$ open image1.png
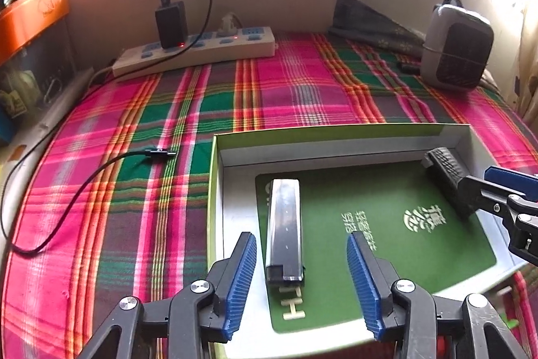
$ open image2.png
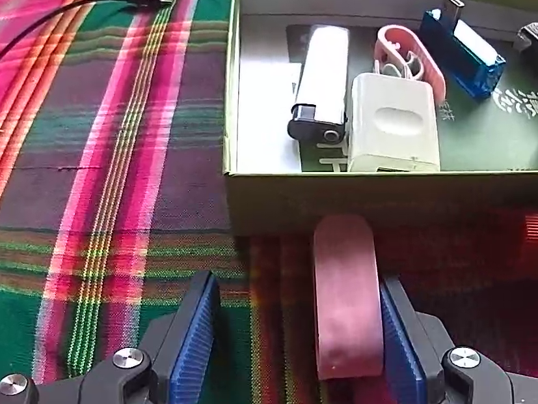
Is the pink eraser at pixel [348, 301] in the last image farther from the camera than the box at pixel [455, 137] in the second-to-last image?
no
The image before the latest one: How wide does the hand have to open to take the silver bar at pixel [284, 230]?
2.1 centimeters
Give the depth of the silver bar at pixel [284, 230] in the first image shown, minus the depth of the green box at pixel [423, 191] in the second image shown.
3.6 centimeters
